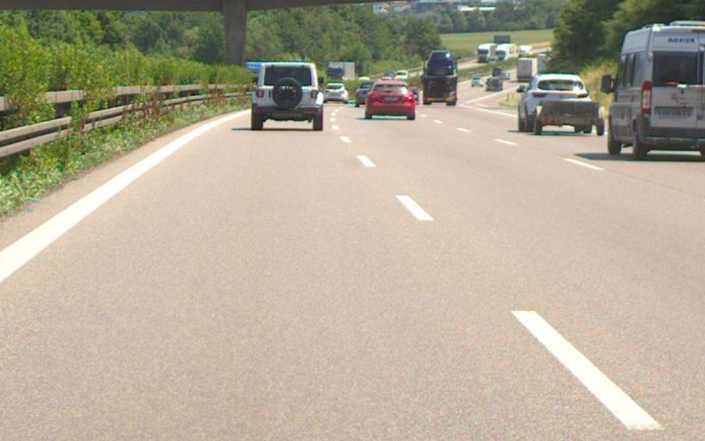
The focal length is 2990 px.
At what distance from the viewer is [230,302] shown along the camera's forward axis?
19.1m

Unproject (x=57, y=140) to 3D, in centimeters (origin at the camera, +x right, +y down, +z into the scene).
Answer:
(-403, -107, 4073)

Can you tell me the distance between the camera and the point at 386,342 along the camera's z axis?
1652cm

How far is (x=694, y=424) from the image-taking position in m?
12.8

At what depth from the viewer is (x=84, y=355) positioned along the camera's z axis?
50.7 feet

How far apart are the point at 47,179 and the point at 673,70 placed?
2122 cm

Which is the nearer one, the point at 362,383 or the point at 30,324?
the point at 362,383

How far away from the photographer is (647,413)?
43.6ft

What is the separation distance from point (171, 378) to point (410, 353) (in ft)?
6.12

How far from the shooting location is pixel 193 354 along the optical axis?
51.2 ft

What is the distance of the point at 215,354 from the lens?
1563 cm

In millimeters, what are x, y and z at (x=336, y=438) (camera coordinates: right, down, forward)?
(-64, 884, 12239)

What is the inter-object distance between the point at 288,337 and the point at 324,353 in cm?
102

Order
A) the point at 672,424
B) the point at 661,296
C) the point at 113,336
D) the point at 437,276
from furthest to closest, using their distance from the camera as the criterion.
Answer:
the point at 437,276 > the point at 661,296 > the point at 113,336 > the point at 672,424

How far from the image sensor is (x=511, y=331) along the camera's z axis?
684 inches

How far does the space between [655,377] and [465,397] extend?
1.46 metres

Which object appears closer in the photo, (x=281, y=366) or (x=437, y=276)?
(x=281, y=366)

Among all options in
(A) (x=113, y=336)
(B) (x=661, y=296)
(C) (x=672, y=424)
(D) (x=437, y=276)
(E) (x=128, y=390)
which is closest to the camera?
(C) (x=672, y=424)

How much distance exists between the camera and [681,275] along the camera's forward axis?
2224cm

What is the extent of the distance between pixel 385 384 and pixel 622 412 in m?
1.47

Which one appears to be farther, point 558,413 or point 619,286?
point 619,286

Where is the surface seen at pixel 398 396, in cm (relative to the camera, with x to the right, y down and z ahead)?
(21, 80, 1372)

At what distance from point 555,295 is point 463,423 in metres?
7.30
